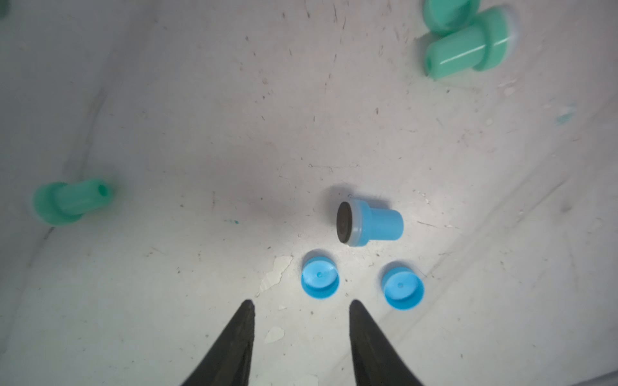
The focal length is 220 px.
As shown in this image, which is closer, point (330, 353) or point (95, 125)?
point (95, 125)

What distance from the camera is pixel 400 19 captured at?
12.3cm

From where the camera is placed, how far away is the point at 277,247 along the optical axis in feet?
0.497

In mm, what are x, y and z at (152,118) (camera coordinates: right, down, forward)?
(-98, -43, 139)

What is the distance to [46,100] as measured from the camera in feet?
0.460

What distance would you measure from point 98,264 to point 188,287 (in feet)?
0.226

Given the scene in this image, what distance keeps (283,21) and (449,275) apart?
7.33 inches

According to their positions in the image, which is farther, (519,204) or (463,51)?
(519,204)

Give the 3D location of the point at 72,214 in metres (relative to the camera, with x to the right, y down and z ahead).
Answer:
(-0.146, 0.015, 0.136)

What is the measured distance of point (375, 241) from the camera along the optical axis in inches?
5.81

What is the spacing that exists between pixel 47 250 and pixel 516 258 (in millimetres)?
333

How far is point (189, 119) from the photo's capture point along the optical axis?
0.138 meters

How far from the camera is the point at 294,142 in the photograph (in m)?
0.138

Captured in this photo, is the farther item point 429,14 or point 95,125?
point 95,125

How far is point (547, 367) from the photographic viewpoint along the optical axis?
158mm

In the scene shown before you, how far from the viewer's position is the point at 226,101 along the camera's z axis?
135mm

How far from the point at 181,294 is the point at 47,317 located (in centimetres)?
11.4

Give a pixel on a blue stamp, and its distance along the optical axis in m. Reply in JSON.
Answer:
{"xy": [370, 223], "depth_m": 0.126}
